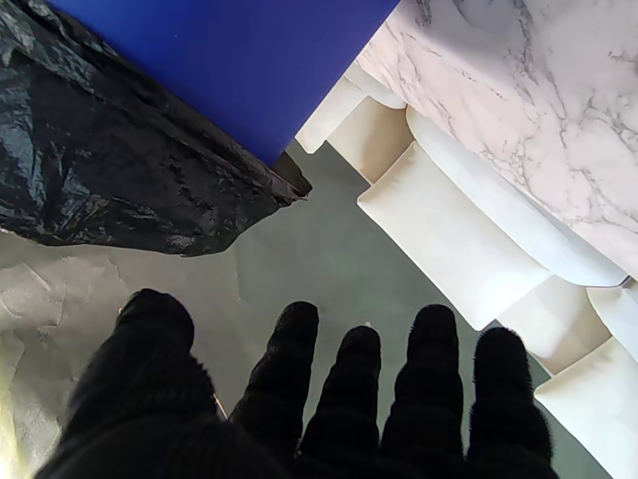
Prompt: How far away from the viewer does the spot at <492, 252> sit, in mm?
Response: The spot at <492, 252> sits about 585 mm away.

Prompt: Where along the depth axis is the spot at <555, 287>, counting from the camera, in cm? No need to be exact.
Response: Estimated at 56 cm.

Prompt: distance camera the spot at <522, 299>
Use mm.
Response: About 566 mm.

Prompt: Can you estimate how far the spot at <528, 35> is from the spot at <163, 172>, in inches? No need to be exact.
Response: Straight line: 9 in.

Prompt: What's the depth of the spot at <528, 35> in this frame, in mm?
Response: About 226 mm from the camera.

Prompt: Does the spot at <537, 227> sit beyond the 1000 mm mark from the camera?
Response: nope

